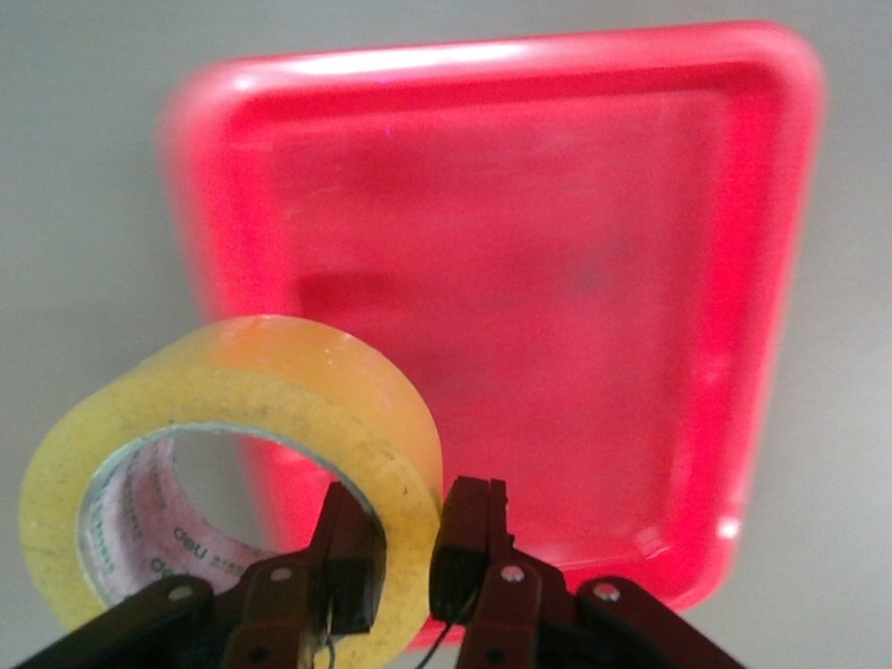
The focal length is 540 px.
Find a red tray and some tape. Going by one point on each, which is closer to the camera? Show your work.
Red tray: pixel (549, 219), depth ≈ 25.5 cm
Tape: pixel (109, 519), depth ≈ 13.9 cm
Depths: 13.9 < 25.5
Closer: tape
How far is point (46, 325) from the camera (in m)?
0.258
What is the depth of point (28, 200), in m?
0.234
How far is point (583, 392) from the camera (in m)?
0.295
